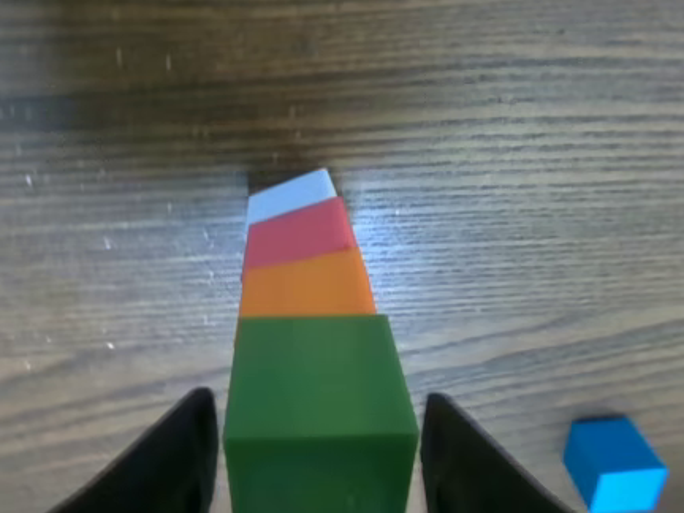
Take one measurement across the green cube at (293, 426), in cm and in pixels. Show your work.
Actual size: about 2.6 cm
Edges: (225, 426), (417, 426)
Apparent size = 417 - 225 = 192 px
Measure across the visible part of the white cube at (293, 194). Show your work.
Actual size: about 2.6 cm
Edges: (247, 212), (331, 181)
Apparent size = sqrt((331 - 247)^2 + (212 - 181)^2) = 90 px
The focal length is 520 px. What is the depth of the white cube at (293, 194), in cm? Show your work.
Distance = focal length * actual size / apparent size = 520 * 2.6 / 90 = 15.0 cm
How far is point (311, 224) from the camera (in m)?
0.12
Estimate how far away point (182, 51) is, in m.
0.14
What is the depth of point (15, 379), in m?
0.19
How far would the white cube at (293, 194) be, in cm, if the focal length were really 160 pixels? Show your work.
Distance = focal length * actual size / apparent size = 160 * 2.6 / 90 = 4.6 cm
